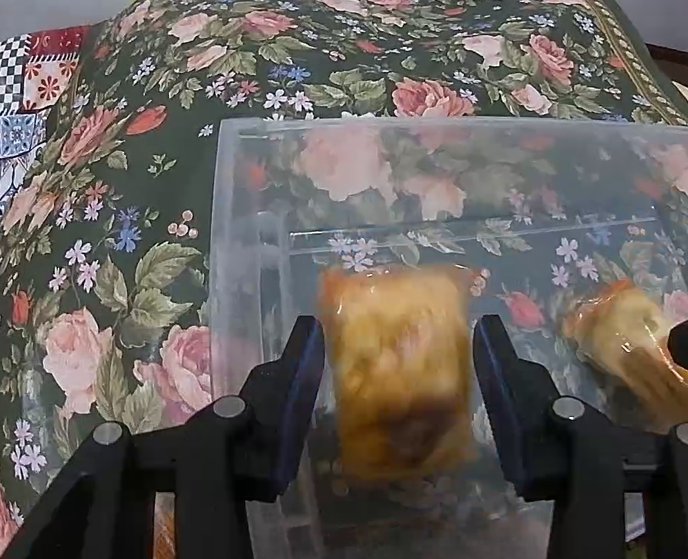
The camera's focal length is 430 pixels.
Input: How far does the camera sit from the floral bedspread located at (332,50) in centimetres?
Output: 28.6 centimeters
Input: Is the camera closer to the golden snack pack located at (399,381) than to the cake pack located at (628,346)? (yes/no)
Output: yes
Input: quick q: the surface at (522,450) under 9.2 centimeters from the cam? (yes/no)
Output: yes
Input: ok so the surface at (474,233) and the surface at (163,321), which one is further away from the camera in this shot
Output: the surface at (474,233)
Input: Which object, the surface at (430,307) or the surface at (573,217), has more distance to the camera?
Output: the surface at (573,217)
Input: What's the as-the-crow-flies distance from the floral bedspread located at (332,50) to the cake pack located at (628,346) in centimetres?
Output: 27.7 centimeters
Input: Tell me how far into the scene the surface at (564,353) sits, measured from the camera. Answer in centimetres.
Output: 18.2 centimeters
